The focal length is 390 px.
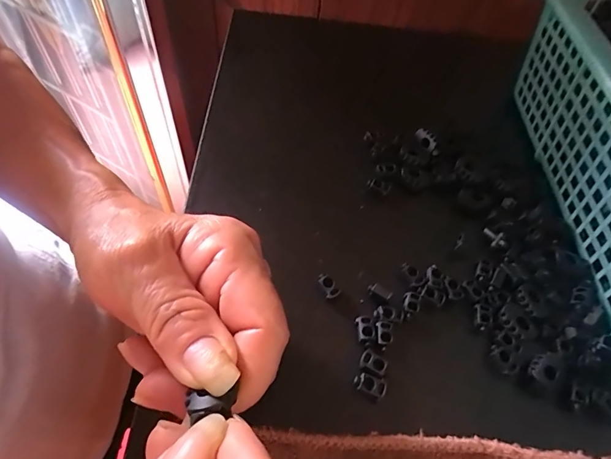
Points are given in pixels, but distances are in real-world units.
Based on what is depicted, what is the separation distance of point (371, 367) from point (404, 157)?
0.155 m

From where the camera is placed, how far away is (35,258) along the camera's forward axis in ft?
1.036

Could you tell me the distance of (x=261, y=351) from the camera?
13.6 cm

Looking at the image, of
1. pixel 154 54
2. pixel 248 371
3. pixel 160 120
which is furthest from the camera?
pixel 160 120

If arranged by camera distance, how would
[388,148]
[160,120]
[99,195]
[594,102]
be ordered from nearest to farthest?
[99,195] → [594,102] → [388,148] → [160,120]

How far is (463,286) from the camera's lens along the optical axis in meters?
0.227

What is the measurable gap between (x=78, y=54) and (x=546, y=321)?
705 millimetres

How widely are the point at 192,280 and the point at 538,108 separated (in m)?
0.269

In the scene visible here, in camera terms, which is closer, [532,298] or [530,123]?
[532,298]

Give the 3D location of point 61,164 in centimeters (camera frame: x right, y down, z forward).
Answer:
(-13.5, -3.6, 21.5)

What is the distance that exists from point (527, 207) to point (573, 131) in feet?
0.172

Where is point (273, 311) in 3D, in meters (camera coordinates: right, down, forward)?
(-0.012, 0.030, 0.140)

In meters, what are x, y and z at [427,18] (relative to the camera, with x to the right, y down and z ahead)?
(0.153, -0.265, 0.487)

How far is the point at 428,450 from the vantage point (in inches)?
7.10

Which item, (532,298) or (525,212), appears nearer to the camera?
(532,298)

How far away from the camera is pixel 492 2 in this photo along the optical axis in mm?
362

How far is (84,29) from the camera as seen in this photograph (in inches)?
21.68

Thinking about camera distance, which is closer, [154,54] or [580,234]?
[580,234]

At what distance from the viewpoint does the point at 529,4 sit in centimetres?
33.2

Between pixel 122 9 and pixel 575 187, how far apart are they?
50.7 centimetres

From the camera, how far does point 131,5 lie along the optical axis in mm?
450

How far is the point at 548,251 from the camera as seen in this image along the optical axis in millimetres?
239

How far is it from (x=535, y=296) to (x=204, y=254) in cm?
19.0
